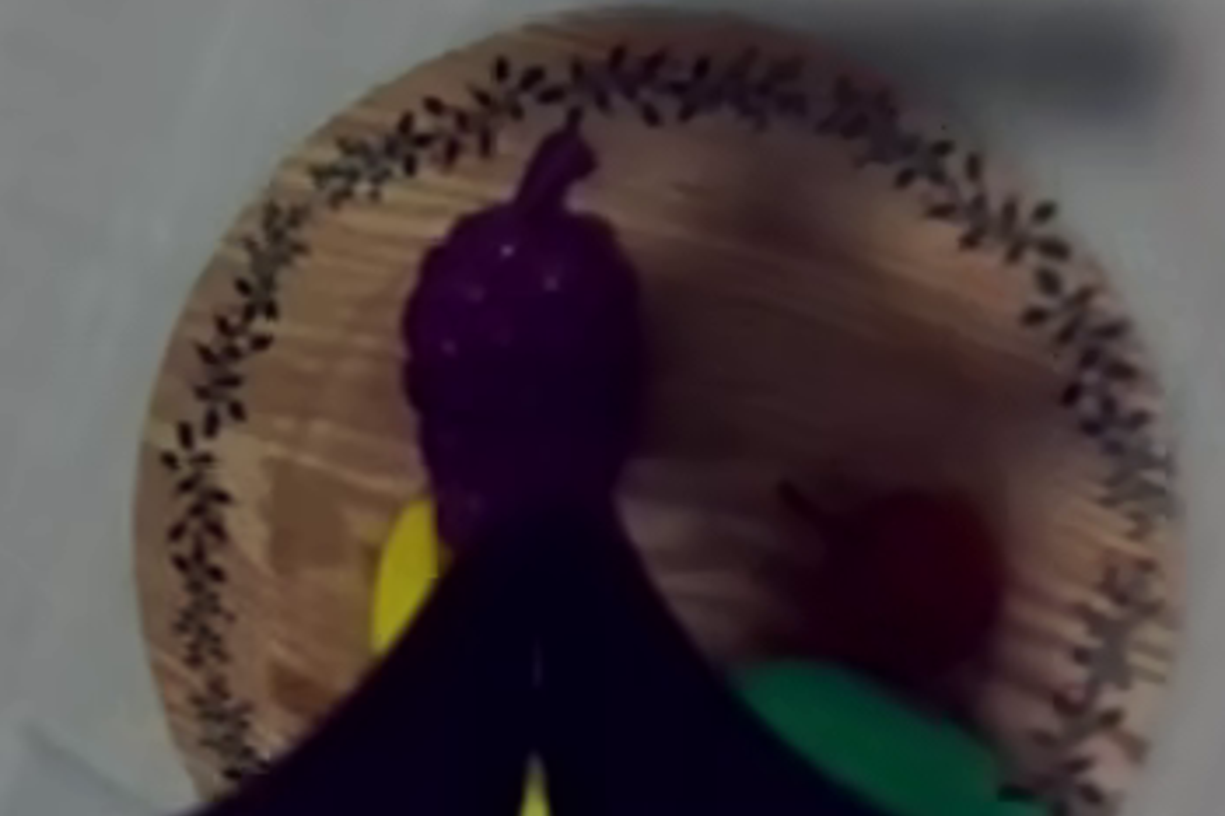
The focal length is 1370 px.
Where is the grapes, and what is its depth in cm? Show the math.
Position in the image: (523, 341)
Edge pixels: (405, 363), (639, 307)
Span in the image = √((639 - 405)² + (363 - 307)²) = 241 px
Physical span ≈ 6.7 cm
Distance = focal length · physical span / span in the image = 1370 · 6.7 / 241 = 38.1 cm
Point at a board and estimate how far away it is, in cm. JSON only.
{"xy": [1020, 271], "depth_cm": 35.0}
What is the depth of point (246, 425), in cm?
40.8
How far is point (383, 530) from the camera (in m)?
0.397
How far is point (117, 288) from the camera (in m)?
0.437
